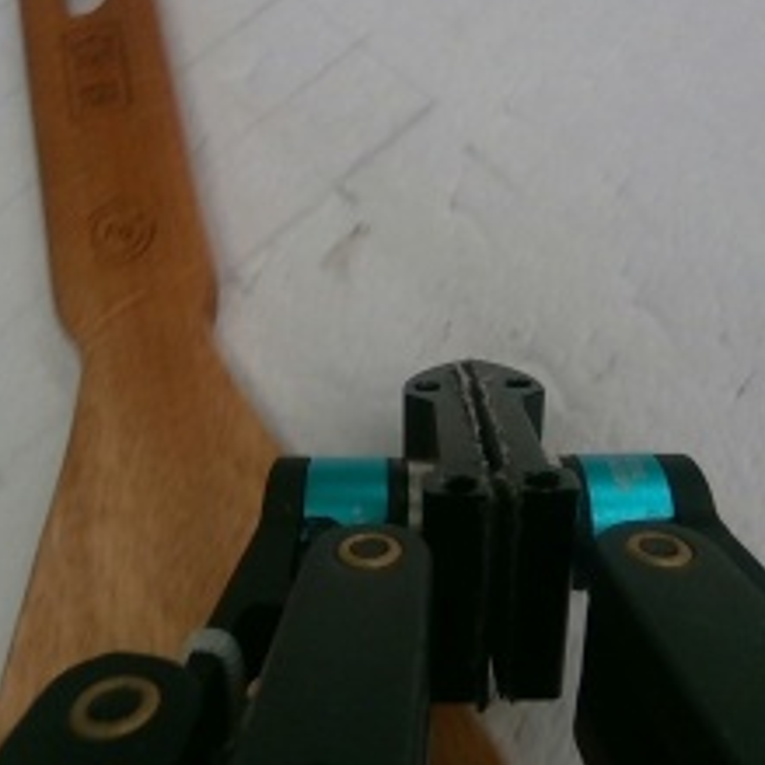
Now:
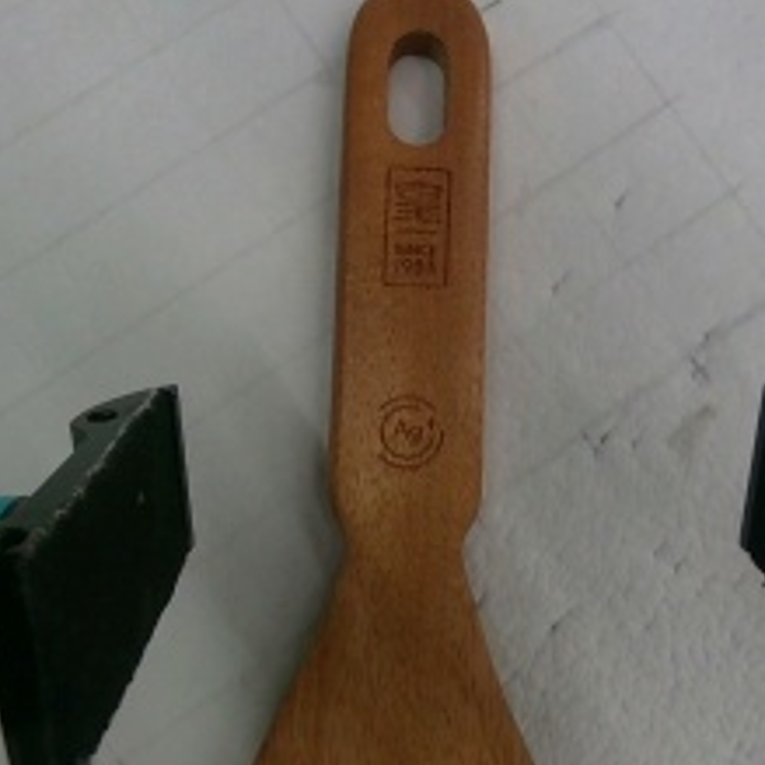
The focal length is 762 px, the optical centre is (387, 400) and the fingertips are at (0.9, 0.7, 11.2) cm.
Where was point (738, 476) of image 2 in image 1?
[404, 286]
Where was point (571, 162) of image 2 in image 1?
[202, 48]
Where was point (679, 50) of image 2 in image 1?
out of view
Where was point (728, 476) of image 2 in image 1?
[392, 288]
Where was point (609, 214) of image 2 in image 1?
[241, 83]
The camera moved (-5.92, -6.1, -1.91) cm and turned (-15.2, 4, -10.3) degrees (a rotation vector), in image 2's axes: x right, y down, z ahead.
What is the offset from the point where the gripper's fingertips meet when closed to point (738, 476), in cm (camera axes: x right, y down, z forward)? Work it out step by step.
In image 1: (404, 286)
Lens distortion: small
Without the rotation = (404, 286) rotated by (15.2, -4, 10.3) degrees = (391, 67)
Parallax in y = 67 − 476 = -409 px
Pixels from centre = 67 − 400 = -333 px
Depth = (focal length × move down − pixels from centre × move ahead) ÷ parallax = (762 × (-6.1) − (-333) × (-1.91)) ÷ (-409) = (-4648.2 − 636.03) ÷ (-409) = -5284.23 ÷ (-409) = 12.9 cm
Right of the camera = (x − centre x) × depth ÷ focal length = (738 − 387) × 12.9 ÷ 762 = 5.9 cm
Down from the camera = (y − centre y) × depth ÷ focal length = (476 − 400) × 12.9 ÷ 762 = 1.3 cm
Offset = (right, down, depth) − fingertips = (5.9, 1.3, 12.9) − (0.9, 0.7, 11.2) = (5.0, 0.6, 1.7) cm
Would closing now pinch that exact spot? no
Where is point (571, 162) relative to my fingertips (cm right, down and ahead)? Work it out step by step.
In image 1: (202, 48)
Lens distortion: small
Without the rotation = (202, 48) rotated by (15.2, -4, 10.3) degrees = (204, -291)
Parallax in y = -291 − 162 = -453 px
Pixels from centre = -291 − 400 = -691 px
Depth = (focal length × move down − pixels from centre × move ahead) ÷ parallax = (762 × (-6.1) − (-691) × (-1.91)) ÷ (-453) = (-4648.2 − 1319.81) ÷ (-453) = -5968.01 ÷ (-453) = 13.2 cm
Right of the camera = (x − centre x) × depth ÷ focal length = (571 − 387) × 13.2 ÷ 762 = 3.2 cm
Down from the camera = (y − centre y) × depth ÷ focal length = (162 − 400) × 13.2 ÷ 762 = -4.1 cm
Offset = (right, down, depth) − fingertips = (3.2, -4.1, 13.2) − (0.9, 0.7, 11.2) = (2.3, -4.8, 2.0) cm
Would closing now pinch that exact spot? no
